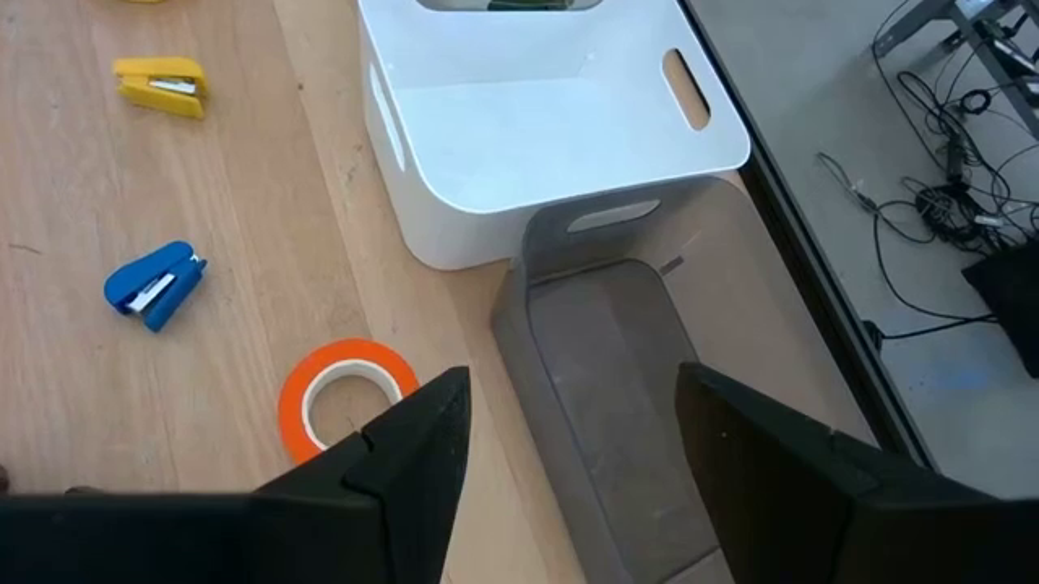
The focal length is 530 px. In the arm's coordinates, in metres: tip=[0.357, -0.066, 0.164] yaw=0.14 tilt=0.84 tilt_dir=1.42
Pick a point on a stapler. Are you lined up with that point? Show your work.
Stapler: at (153, 283)
Where the gripper would land if it went straight down: (437, 471)
Gap right in the image ≈ -0.134 m
Gap up in the image ≈ 0.071 m
Image right, in the arm's axes = (cos(yaw), sin(yaw)) = (cos(0.14), sin(0.14)) = (0.990, 0.140)
Image up, in the arm's axes = (-sin(yaw), cos(yaw)) = (-0.140, 0.990)
Move = gap right × image right + gap up × image up = -0.134 × (0.990, 0.140) + 0.071 × (-0.140, 0.990) = (-0.143, 0.052) m
Goal = tip + move = (0.357, -0.066) + (-0.143, 0.052) = (0.214, -0.014) m
Distance to move = √((-0.143)² + 0.052²) = 0.152 m
Lined up (within 0.02 m)? 0.152 ≥ 0.02, so no
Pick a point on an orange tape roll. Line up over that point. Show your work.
Orange tape roll: at (359, 357)
Where the gripper would land if it went straight down: (437, 471)
Gap right in the image ≈ -0.043 m
Gap up in the image ≈ 0.044 m
Image right, in the arm's axes = (cos(yaw), sin(yaw)) = (cos(0.14), sin(0.14)) = (0.990, 0.140)
Image up, in the arm's axes = (-sin(yaw), cos(yaw)) = (-0.140, 0.990)
Move = gap right × image right + gap up × image up = -0.043 × (0.990, 0.140) + 0.044 × (-0.140, 0.990) = (-0.049, 0.038) m
Goal = tip + move = (0.357, -0.066) + (-0.049, 0.038) = (0.308, -0.028) m
Distance to move = √((-0.049)² + 0.038²) = 0.062 m
Already lined up (within 0.02 m)? 0.062 ≥ 0.02, so no
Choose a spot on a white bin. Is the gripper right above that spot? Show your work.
White bin: at (525, 115)
Where the gripper would land if it went straight down: (437, 471)
Gap right in the image ≈ 0.041 m
Gap up in the image ≈ 0.227 m
Image right, in the arm's axes = (cos(yaw), sin(yaw)) = (cos(0.14), sin(0.14)) = (0.990, 0.140)
Image up, in the arm's axes = (-sin(yaw), cos(yaw)) = (-0.140, 0.990)
Move = gap right × image right + gap up × image up = 0.041 × (0.990, 0.140) + 0.227 × (-0.140, 0.990) = (0.009, 0.230) m
Goal = tip + move = (0.357, -0.066) + (0.009, 0.230) = (0.366, 0.164) m
Distance to move = √(0.009² + 0.230²) = 0.230 m
Lined up (within 0.02 m)? 0.230 ≥ 0.02, so no
